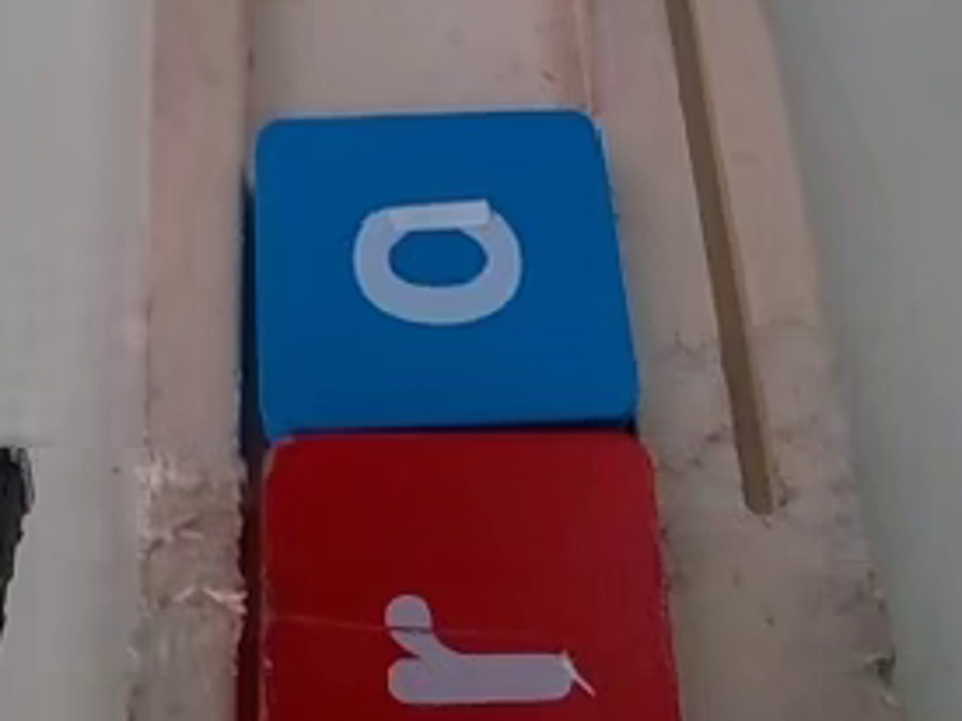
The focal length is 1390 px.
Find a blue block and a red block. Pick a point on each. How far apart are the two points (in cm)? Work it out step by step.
Blue block: pixel (439, 260), depth ≈ 11.5 cm
Red block: pixel (463, 617), depth ≈ 10.2 cm
Offset across the image ≈ 2.8 cm
Depth offset = 11.5 - 10.2 = 1.3 cm
Total distance = √(offset across the image² + depth offset²) = √(2.8² + 1.3²) = 3.1 cm
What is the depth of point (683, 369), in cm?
11.9
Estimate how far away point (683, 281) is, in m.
0.123
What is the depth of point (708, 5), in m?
0.136
